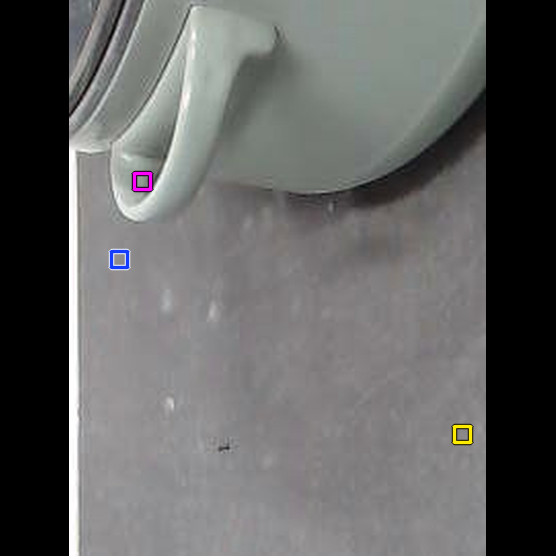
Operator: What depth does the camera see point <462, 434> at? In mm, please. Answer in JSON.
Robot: {"answer_mm": 331}
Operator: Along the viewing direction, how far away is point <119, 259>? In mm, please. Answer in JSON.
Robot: {"answer_mm": 679}
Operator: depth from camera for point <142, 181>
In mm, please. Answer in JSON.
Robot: {"answer_mm": 297}
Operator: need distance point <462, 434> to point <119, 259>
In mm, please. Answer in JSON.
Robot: {"answer_mm": 398}
